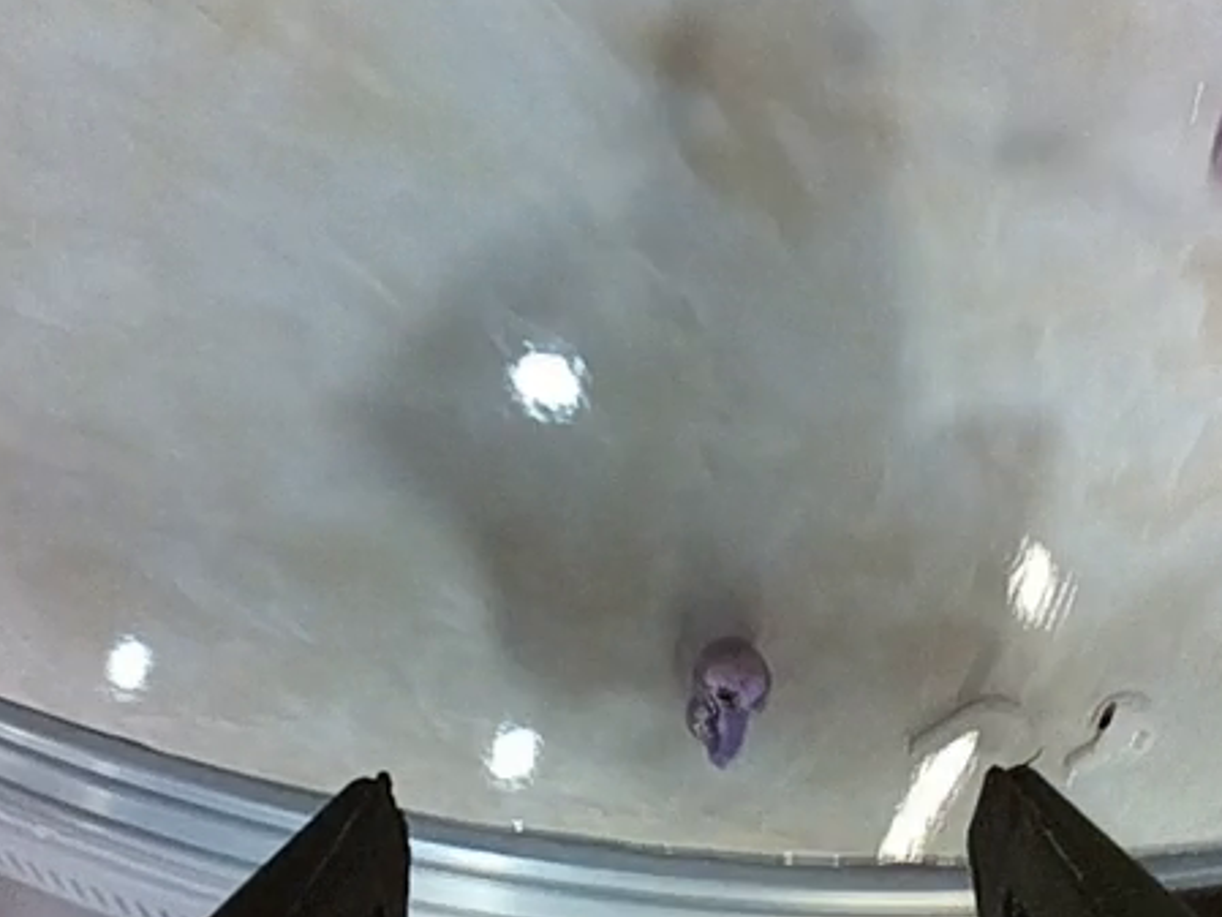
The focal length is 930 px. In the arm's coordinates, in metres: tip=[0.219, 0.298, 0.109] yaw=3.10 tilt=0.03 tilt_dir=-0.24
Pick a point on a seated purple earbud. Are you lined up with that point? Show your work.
Seated purple earbud: at (733, 678)
Going straight down, the gripper lands at: (698, 414)
Offset right in the picture ≈ 0.007 m
Offset up in the picture ≈ -0.073 m
Picture right, in the arm's axes = (cos(yaw), sin(yaw)) = (cos(3.10), sin(3.10)) = (-0.999, 0.042)
Picture up, in the arm's axes = (-sin(yaw), cos(yaw)) = (-0.042, -0.999)
Move = offset right × picture right + offset up × picture up = 0.007 × (-0.999, 0.042) + (-0.073) × (-0.042, -0.999) = (-0.004, 0.073) m
Goal = tip + move = (0.219, 0.298) + (-0.004, 0.073) = (0.215, 0.371) m
Distance to move = √((-0.004)² + 0.073²) = 0.073 m
Lined up (within 0.02 m)? 0.073 ≥ 0.02, so no
